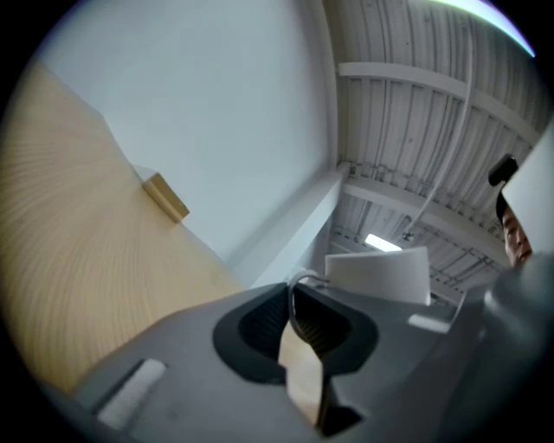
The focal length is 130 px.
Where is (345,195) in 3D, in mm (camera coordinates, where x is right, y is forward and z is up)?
(1175, 2333, 474)

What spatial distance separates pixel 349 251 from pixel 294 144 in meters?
2.756

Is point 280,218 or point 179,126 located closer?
point 179,126

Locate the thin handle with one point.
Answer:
(291, 298)

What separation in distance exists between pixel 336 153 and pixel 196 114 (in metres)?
1.585

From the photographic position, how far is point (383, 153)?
1.409 meters

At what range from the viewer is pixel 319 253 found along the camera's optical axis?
322.5 centimetres

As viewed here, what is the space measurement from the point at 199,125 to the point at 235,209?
0.569 m

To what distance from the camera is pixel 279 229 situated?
49.50 inches

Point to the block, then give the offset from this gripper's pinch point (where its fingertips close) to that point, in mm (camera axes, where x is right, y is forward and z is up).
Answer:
(164, 196), offset (-494, 312, 148)

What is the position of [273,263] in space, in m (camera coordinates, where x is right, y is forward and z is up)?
(-0.086, 1.092, -0.376)

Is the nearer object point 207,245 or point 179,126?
point 179,126

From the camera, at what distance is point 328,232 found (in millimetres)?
2786

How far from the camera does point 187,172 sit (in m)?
0.562

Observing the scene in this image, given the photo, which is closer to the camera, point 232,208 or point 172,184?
point 172,184

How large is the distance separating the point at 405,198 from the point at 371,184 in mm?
528

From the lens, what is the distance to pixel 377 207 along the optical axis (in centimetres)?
201.7

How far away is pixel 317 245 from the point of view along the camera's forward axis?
2.813 m

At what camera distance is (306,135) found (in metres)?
1.150
